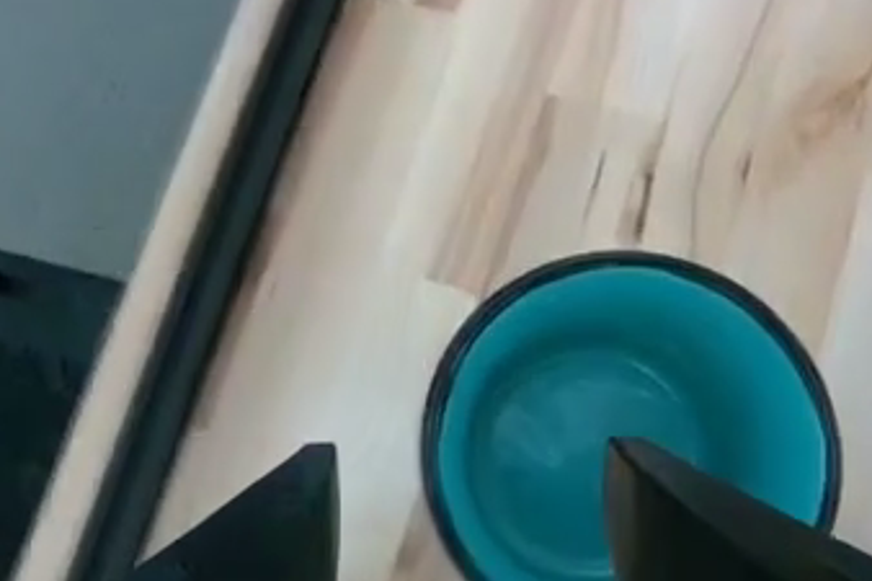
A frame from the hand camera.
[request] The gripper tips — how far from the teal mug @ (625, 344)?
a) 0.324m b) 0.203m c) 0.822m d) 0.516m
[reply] b) 0.203m
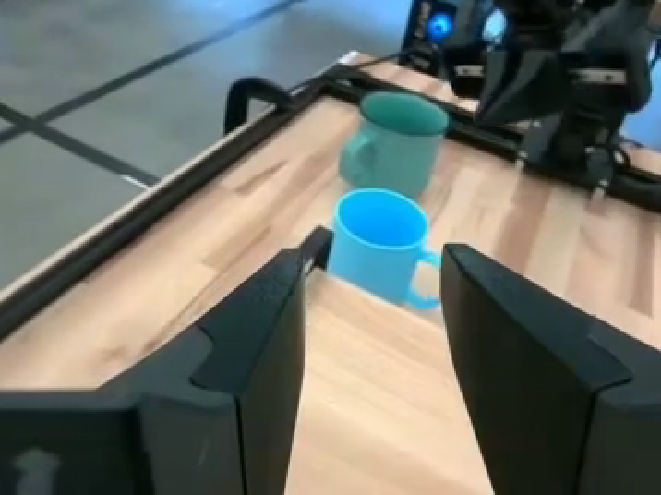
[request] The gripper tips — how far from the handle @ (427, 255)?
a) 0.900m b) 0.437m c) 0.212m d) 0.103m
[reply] b) 0.437m
